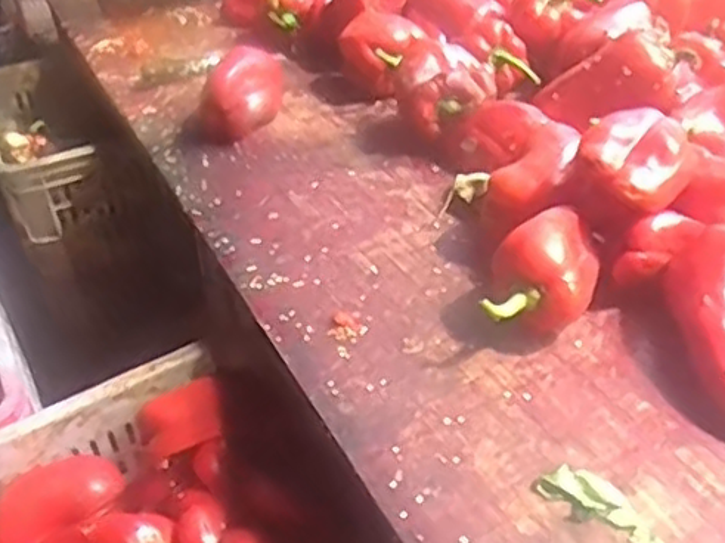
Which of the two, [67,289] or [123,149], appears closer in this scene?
[123,149]

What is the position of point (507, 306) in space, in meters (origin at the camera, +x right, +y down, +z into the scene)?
(0.101, 0.024, 0.610)

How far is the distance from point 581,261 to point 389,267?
17.3cm

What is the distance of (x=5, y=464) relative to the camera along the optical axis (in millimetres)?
720

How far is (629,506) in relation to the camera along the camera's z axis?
1.759 feet

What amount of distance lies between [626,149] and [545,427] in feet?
0.709

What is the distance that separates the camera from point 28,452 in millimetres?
725

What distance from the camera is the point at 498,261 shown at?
0.647 m

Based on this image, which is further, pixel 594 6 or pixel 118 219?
pixel 118 219

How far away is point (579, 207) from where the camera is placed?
65.8 centimetres

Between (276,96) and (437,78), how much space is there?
0.654ft

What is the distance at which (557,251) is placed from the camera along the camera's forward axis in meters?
0.623

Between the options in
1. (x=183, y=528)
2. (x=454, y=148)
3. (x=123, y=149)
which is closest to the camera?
(x=183, y=528)

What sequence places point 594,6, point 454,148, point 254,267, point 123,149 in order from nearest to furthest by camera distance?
point 254,267, point 454,148, point 594,6, point 123,149

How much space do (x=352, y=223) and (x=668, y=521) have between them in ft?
1.265

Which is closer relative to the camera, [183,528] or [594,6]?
[183,528]

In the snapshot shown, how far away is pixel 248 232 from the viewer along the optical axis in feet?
2.616

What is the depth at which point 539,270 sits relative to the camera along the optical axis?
61.3 cm

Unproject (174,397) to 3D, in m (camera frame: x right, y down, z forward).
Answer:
(-0.158, 0.107, 0.731)

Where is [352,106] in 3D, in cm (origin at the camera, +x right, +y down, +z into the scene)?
(-1.2, -18.3, 96.7)

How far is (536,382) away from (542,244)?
3.91 inches

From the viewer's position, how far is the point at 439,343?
0.668 meters

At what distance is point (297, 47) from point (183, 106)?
0.545 ft
